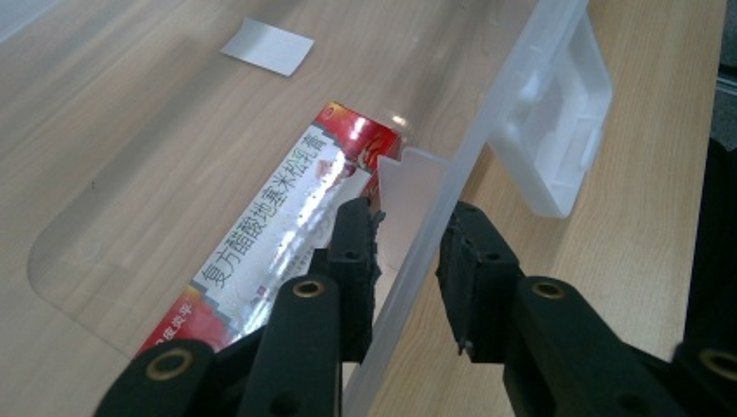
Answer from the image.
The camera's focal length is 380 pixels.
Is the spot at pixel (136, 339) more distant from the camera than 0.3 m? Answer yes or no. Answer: no
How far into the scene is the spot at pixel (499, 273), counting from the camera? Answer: roughly 0.074 m
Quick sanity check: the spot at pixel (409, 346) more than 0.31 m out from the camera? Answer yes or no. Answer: no
